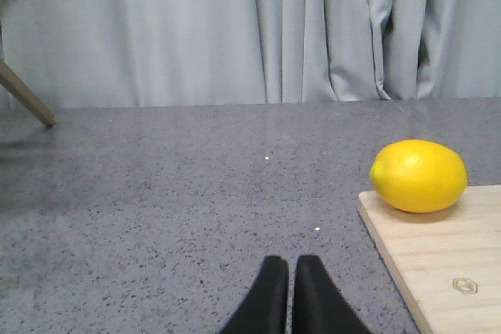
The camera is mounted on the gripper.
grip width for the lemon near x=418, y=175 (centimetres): 8.1
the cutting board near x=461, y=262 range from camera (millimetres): 342
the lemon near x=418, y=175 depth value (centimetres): 36.4
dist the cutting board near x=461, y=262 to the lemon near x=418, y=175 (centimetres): 7.3
